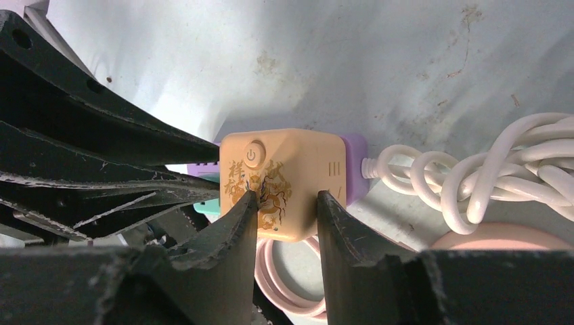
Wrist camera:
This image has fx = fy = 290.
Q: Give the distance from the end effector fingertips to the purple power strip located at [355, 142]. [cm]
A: The purple power strip located at [355, 142] is 7.4 cm away.
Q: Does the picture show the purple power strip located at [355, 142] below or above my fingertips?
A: In the picture, the purple power strip located at [355, 142] is above the fingertips.
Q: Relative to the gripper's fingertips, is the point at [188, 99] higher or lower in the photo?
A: The point at [188, 99] is higher in the photo.
